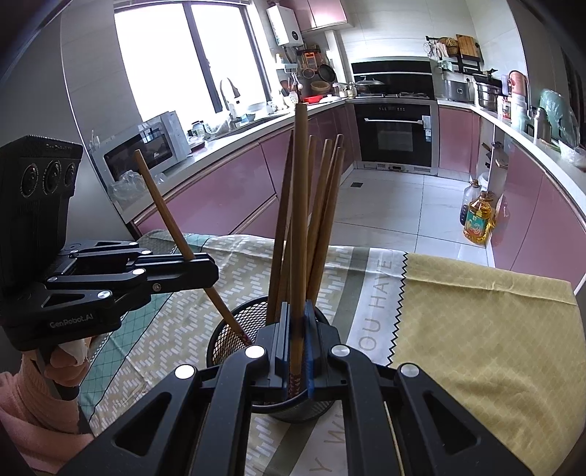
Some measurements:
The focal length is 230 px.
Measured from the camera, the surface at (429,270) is 0.25 m away.
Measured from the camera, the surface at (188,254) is 0.13 m away.
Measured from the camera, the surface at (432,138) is 1.61 m away.
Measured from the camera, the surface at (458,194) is 1.55 m away.
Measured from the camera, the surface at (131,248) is 0.14 m away.
